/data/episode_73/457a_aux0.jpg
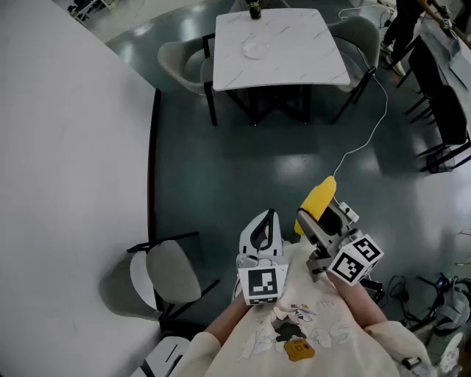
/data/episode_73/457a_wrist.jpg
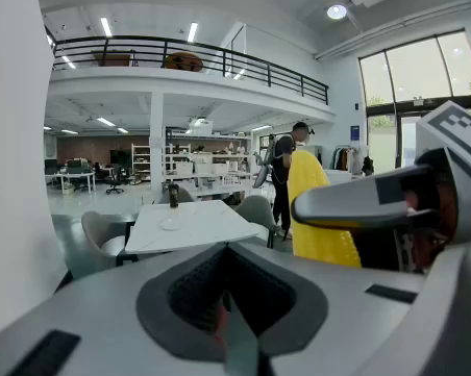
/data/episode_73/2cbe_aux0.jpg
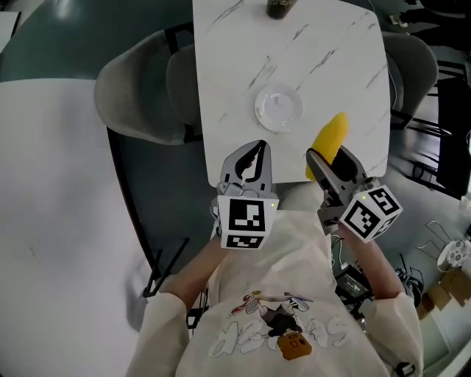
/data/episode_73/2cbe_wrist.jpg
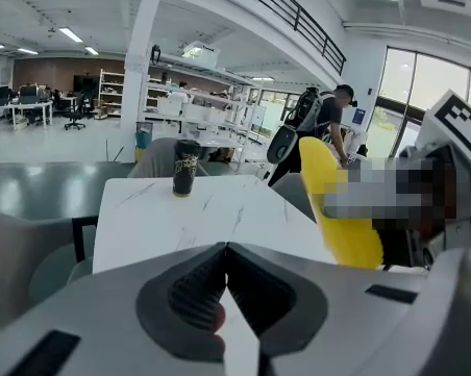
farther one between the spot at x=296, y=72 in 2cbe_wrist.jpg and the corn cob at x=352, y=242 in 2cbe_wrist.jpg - The spot at x=296, y=72 in 2cbe_wrist.jpg
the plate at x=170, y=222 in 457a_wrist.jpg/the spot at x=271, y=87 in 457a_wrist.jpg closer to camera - The plate at x=170, y=222 in 457a_wrist.jpg
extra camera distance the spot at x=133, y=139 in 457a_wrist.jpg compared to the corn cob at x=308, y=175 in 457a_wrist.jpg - 5.69 metres
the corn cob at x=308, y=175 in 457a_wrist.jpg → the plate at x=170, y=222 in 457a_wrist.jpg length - 0.96 metres
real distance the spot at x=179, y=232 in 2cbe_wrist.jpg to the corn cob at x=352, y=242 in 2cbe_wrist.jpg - 0.38 metres
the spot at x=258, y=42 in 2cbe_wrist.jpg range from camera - 2.03 metres
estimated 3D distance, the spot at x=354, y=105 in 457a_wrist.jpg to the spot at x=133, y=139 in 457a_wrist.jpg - 8.40 metres
